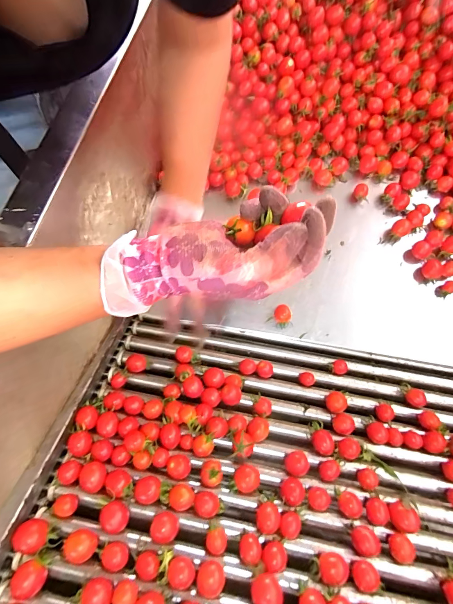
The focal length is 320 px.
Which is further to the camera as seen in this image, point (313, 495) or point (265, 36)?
point (265, 36)

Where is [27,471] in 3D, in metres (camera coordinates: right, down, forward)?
(-0.213, 0.181, 0.345)

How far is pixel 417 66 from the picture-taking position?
554 mm

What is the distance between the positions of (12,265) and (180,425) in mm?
286

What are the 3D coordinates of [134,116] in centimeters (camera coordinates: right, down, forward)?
(-13.0, -26.2, 45.7)

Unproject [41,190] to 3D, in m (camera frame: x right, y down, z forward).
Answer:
(-0.182, -0.110, 0.317)

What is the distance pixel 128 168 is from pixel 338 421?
463mm

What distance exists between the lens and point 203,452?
0.401 metres

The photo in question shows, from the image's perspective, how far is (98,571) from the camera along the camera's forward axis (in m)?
0.324

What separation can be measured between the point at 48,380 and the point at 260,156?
484 millimetres

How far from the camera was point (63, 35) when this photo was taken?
247mm

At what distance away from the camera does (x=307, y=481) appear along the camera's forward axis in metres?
0.394

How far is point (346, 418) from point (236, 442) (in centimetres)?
15.7

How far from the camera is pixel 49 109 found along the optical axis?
0.450 m

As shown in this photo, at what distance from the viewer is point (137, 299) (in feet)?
0.795

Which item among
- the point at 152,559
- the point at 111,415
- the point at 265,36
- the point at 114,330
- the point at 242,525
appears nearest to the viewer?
the point at 152,559

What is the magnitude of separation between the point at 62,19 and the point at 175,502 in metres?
0.450

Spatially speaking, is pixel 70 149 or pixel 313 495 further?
pixel 313 495

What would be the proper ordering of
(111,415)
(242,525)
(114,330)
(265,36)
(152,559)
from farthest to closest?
(265,36) → (114,330) → (111,415) → (242,525) → (152,559)

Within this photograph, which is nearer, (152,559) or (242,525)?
(152,559)

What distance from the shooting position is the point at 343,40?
564 mm

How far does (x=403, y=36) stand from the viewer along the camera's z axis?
555 millimetres

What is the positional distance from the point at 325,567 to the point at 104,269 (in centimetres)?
35.9
